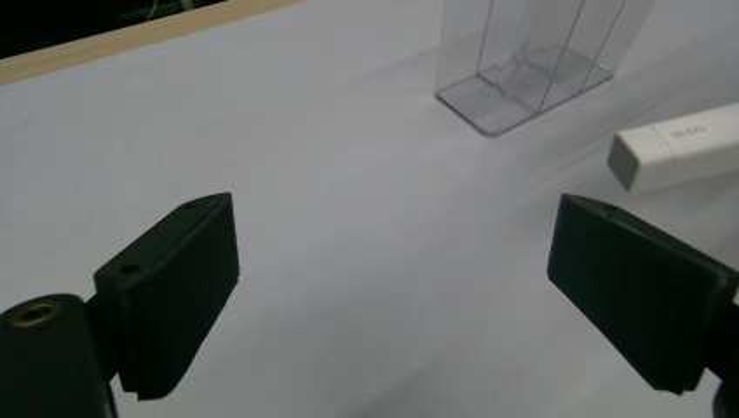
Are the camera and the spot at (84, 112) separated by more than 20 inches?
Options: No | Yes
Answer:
No
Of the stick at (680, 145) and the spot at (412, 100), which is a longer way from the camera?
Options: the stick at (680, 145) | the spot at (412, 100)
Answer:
the spot at (412, 100)
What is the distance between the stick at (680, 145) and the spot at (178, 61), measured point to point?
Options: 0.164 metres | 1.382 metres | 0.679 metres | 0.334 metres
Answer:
0.334 metres
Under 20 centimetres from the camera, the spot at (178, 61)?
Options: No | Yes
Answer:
No
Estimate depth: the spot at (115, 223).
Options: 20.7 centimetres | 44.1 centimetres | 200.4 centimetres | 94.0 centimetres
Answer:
20.7 centimetres
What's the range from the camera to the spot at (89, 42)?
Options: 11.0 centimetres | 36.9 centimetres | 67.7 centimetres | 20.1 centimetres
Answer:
36.9 centimetres
